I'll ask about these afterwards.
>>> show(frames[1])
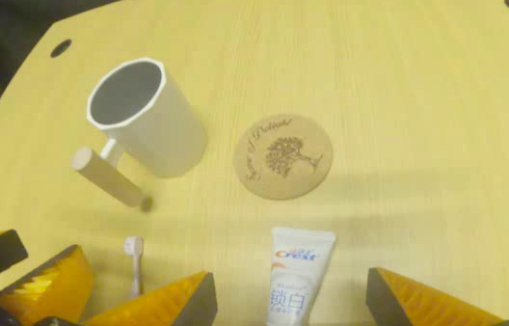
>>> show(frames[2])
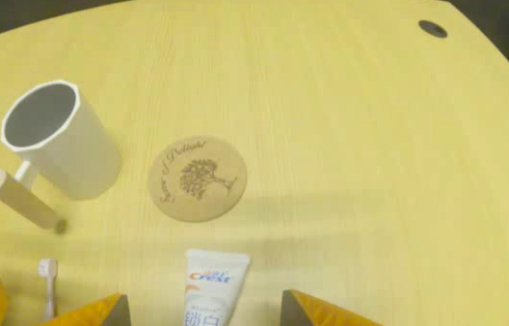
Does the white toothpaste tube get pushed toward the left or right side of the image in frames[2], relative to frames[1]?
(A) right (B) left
(B)

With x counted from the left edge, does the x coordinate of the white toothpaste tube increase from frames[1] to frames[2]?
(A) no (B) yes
(A)

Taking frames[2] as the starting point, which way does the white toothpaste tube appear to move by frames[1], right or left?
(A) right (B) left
(A)

